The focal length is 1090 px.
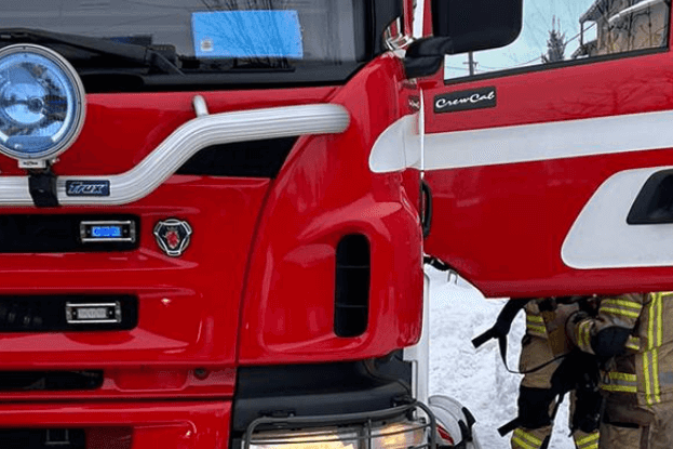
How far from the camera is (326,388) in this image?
266cm

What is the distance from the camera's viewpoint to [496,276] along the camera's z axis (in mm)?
4324

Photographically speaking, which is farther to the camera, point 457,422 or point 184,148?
point 457,422

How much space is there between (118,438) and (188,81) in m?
0.88

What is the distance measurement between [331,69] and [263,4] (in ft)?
0.80

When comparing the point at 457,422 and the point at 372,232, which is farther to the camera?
the point at 457,422

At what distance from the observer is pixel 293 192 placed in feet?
8.62

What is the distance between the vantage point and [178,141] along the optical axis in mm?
2514

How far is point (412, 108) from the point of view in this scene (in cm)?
332

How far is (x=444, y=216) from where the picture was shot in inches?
177

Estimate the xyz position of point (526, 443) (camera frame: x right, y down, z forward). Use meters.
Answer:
(1.09, 1.25, 6.13)

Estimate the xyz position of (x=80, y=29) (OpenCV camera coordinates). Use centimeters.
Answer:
(-64, -48, 276)

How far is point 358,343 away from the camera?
8.71 feet

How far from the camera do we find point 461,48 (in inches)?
116

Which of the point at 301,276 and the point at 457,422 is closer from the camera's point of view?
the point at 301,276

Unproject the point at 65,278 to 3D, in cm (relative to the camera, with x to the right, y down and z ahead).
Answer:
(-64, 13, 259)

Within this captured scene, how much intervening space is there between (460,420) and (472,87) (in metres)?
1.79

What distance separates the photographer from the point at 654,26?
4281mm

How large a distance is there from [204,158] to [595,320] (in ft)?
7.74

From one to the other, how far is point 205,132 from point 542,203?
6.86 ft

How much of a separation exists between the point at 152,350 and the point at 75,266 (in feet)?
0.88
